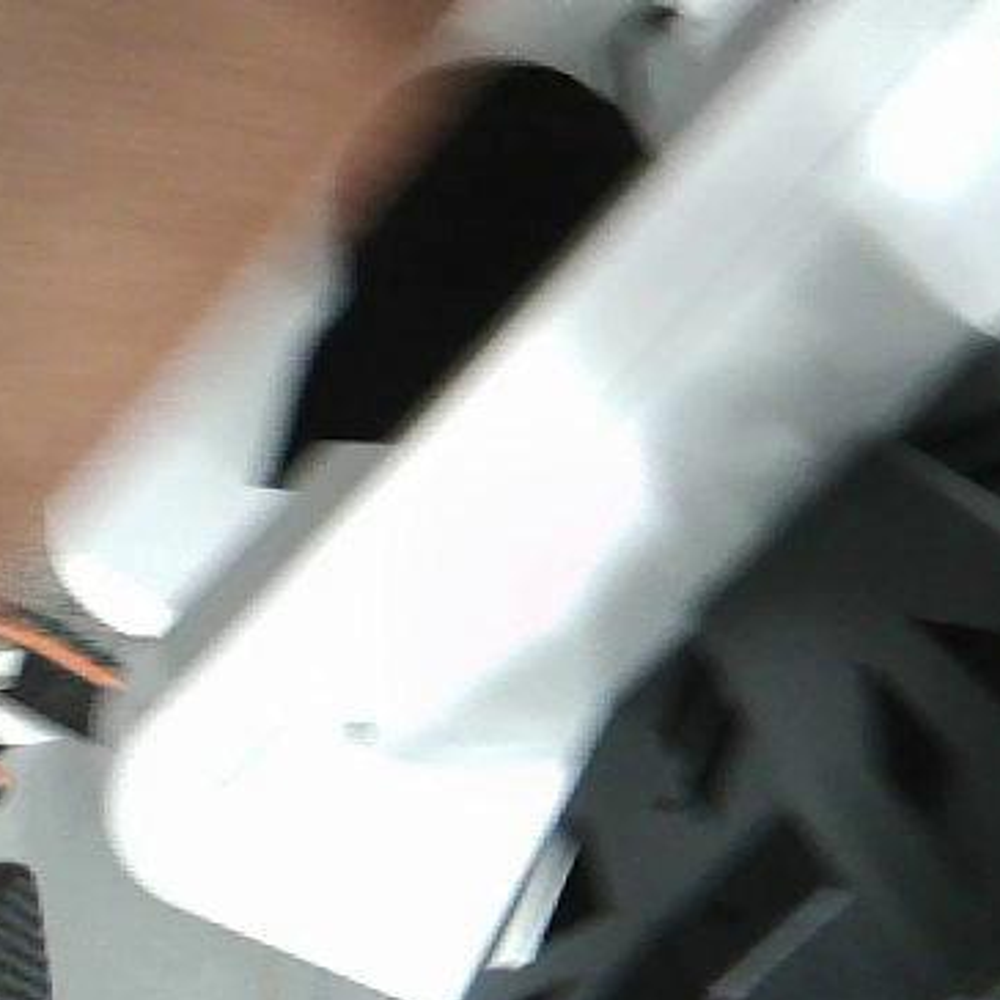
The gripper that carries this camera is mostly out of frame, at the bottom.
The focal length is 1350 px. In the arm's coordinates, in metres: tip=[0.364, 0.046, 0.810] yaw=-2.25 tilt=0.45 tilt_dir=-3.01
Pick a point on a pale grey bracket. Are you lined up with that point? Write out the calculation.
Pale grey bracket: pixel (495, 550)
Spot straight below the gripper: (147, 27)
Error right in the picture: about 0.084 m
Error up in the picture: about -0.163 m
Picture right, in the arm's axes = (cos(yaw), sin(yaw)) = (cos(-2.25), sin(-2.25)) = (-0.628, -0.778)
Picture up, in the arm's axes = (-sin(yaw), cos(yaw)) = (0.778, -0.628)
Move = error right * picture right + error up * picture up = 0.084 * (-0.628, -0.778) + (-0.163) * (0.778, -0.628) = (-0.180, 0.037) m
Goal = tip + move = (0.364, 0.046) + (-0.180, 0.037) = (0.184, 0.083) m
Length of the move = sqrt((-0.180)^2 + 0.037^2) = 0.184 m
Lined up (within 0.02 m)? 0.184 >= 0.02, so no
